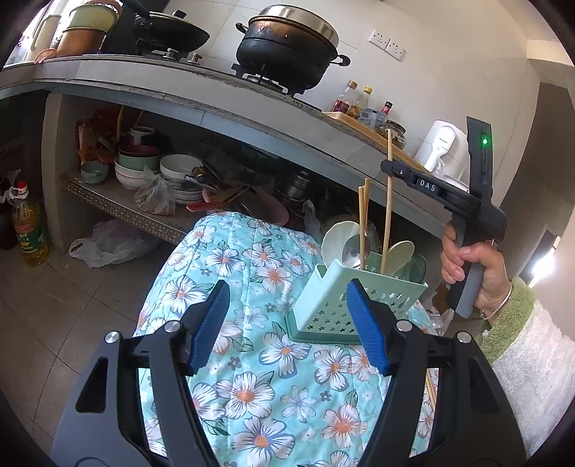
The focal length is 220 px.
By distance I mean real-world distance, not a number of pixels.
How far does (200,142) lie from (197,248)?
64.7 centimetres

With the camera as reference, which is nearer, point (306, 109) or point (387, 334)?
point (387, 334)

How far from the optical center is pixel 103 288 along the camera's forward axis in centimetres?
60.0

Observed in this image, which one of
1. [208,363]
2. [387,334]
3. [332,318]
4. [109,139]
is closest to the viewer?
[387,334]

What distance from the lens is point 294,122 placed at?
1.211ft

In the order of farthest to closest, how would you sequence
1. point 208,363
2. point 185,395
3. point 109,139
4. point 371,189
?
point 109,139 > point 371,189 > point 208,363 > point 185,395

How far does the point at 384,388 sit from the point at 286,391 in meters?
0.166

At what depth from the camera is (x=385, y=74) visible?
2.485ft

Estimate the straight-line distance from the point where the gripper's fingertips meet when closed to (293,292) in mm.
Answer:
248

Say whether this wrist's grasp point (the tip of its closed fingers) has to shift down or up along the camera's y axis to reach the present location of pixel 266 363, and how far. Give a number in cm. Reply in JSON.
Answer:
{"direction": "down", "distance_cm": 13.3}

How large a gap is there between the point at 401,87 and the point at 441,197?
0.956m

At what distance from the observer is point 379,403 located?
0.227 metres

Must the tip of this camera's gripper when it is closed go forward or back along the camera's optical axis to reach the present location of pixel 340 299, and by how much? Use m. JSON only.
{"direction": "forward", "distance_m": 0.135}

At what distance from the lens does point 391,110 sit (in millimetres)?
838

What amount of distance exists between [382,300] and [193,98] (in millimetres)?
470

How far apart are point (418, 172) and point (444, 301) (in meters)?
1.205

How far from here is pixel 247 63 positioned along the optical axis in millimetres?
473

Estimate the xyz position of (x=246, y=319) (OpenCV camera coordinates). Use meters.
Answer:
(-0.057, 0.124, 0.279)

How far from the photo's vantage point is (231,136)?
0.420 meters

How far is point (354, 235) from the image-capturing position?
29.9 centimetres

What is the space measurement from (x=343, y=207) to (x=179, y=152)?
2.509 ft

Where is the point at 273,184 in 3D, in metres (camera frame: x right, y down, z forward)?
(-0.063, -0.183, 0.904)

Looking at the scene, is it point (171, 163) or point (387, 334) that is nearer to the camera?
point (387, 334)

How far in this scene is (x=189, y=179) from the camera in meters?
0.589

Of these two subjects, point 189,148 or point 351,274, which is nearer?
point 351,274

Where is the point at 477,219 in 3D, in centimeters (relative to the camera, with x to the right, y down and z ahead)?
(17.8, -0.8, 15.2)

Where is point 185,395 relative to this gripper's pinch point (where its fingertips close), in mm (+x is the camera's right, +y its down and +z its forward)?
(-30, 14, -85)
